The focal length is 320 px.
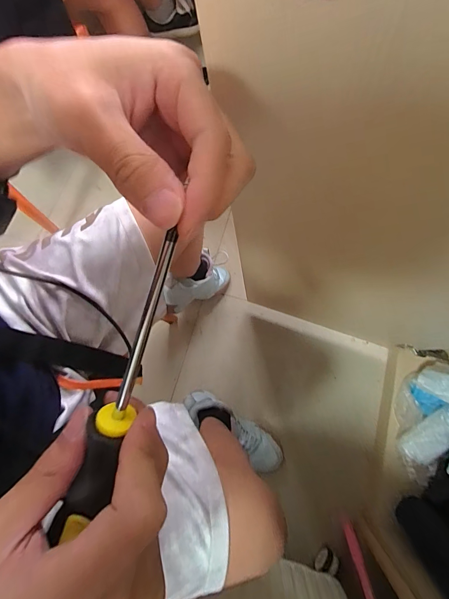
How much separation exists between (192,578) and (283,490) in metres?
0.513

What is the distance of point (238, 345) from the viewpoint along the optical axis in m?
0.988

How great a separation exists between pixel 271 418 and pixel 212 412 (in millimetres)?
196

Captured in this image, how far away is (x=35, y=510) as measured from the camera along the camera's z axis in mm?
156

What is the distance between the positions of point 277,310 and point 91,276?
57.9 centimetres

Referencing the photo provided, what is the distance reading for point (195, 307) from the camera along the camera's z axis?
987 mm

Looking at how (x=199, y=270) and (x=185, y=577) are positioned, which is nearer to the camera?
(x=185, y=577)

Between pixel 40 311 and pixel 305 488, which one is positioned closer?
pixel 40 311

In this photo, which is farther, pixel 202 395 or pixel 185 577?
pixel 202 395

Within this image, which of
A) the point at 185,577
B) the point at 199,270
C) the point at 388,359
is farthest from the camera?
the point at 388,359

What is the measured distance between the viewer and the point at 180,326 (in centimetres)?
98.6

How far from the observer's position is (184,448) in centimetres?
48.7

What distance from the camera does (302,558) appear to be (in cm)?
82.6

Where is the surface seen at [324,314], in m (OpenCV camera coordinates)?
(0.266, 0.023, 0.851)

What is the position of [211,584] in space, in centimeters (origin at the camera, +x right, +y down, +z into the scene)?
(-1.2, 30.6, 43.1)

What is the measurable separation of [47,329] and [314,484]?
733 mm

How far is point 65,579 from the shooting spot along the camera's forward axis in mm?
125

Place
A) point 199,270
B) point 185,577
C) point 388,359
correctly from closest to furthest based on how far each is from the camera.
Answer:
1. point 185,577
2. point 199,270
3. point 388,359

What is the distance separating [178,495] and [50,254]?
0.344 m

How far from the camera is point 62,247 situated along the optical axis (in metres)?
0.433

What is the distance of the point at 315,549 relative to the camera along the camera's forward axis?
83.5 cm

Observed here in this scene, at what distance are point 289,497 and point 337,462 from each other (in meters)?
0.141

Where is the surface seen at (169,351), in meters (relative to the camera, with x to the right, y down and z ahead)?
(-0.156, 0.124, 0.974)
